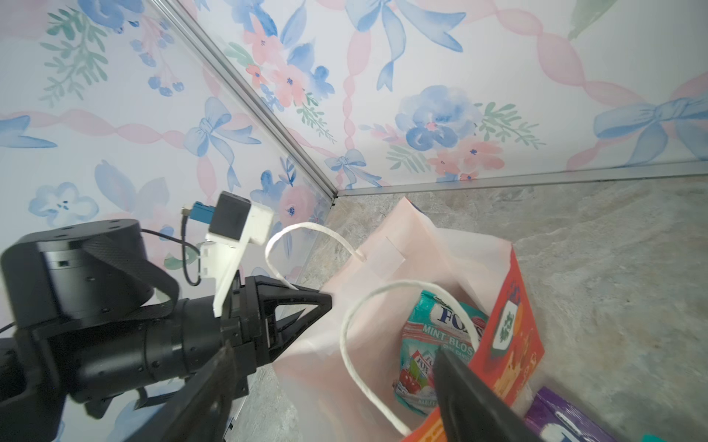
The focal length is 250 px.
Query: How far sideways must you move the gripper to be aligned with the purple packet at (554,419), in cm? No need to be exact. Reply in plain English.
Result: From here, 25 cm to the right.
Query: How much left-right adjustment before the fingers are lined up with the teal packet at (433,329), in cm? No need to be exact. Reply in plain English.
Result: Probably 14 cm to the right.
Query: In the direction the fingers point, how far is the purple packet at (554,419) ahead of the jaws, in cm? No need to be exact. Reply in plain English.
Result: 9 cm.
Query: Along the gripper's pointing direction, how far is the fingertip plane from the teal packet at (433,329), in cm? No need to be exact. Reply in plain English.
Result: 18 cm or so.
Query: In the wrist camera, up or down from the end effector centerline, how far is the purple packet at (554,419), in cm? No need to be exact. Reply in plain English.
Result: Offset is 23 cm down.
